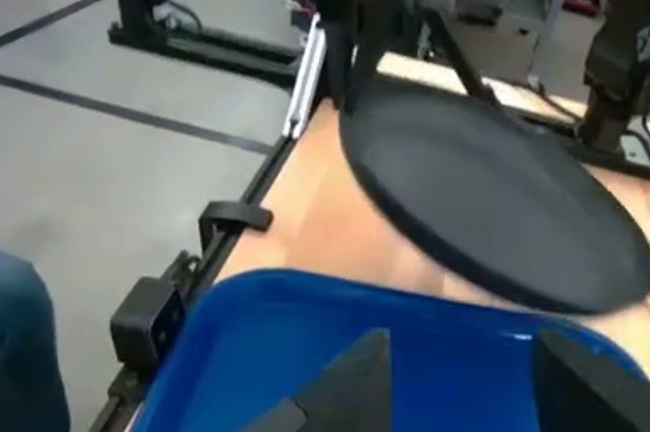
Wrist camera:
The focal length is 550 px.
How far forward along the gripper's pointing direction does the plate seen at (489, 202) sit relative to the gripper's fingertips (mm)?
About 256 millimeters.
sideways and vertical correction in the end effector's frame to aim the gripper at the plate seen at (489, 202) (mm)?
44 millimeters to the right, 38 millimeters down.
